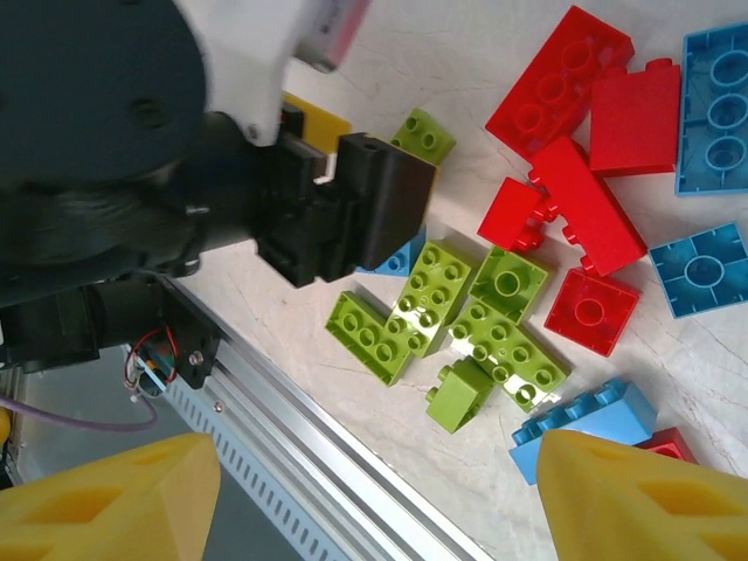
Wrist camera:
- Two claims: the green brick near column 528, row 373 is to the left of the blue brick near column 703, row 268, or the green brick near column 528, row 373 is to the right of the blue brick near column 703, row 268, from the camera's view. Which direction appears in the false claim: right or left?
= right
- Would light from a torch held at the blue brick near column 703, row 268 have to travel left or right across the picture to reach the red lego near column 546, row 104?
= left
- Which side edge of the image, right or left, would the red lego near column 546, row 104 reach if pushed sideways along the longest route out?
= left
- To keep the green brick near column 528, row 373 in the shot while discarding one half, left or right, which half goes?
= left
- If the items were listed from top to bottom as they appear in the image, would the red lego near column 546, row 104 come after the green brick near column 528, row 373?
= no
